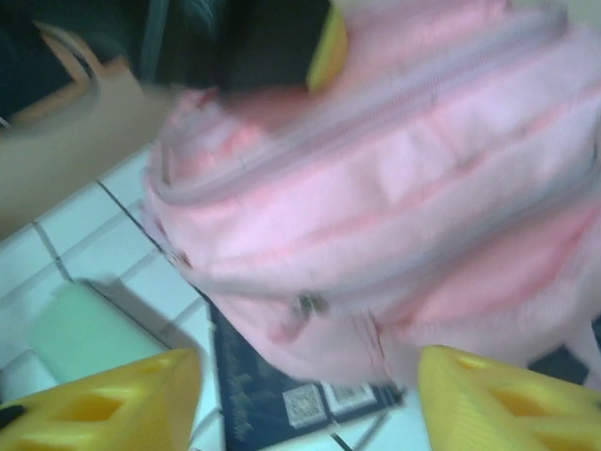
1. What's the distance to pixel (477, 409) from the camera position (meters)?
0.063 meters.
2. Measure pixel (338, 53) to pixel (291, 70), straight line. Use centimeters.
2.7 centimeters.
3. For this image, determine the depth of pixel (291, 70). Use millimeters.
159 millimeters.
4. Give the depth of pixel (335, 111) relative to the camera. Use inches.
6.5 inches.
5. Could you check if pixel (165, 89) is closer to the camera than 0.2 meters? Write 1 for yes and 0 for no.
1
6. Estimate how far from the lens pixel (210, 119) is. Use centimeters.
19.0 centimeters.
